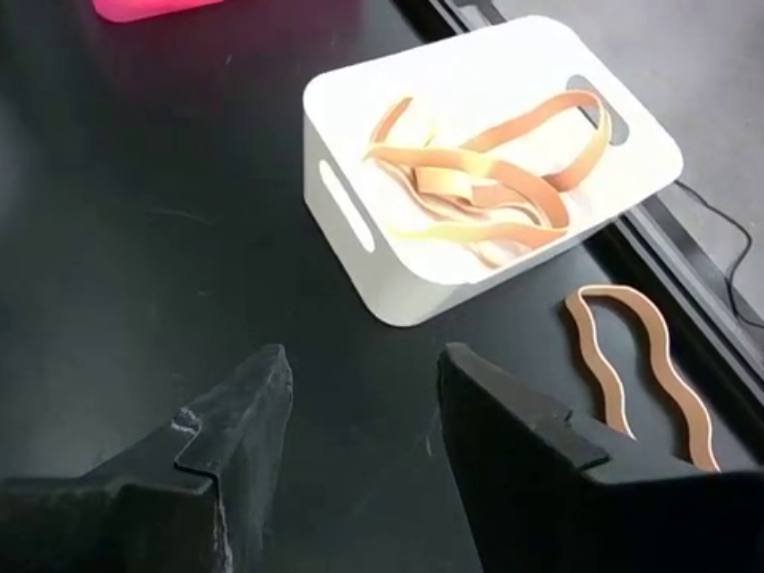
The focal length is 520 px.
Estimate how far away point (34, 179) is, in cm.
32.1
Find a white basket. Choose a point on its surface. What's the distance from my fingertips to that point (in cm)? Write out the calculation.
Where the fingertips would meet: pixel (371, 372), depth ~ 10.9 cm
White basket: pixel (481, 74), depth ~ 33.7 cm
Forward = object depth - fingertip depth = 33.7 - 10.9 = 22.8 cm
Right of the fingertips ~ 9.4 cm
Down from the fingertips ~ -15.6 cm
Total distance = sqrt(forward**2 + right**2 + down**2) = sqrt(22.8**2 + 9.4**2 + (-15.6)**2) = 29.2 cm
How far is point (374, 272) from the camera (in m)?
0.281
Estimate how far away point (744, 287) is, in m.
1.459
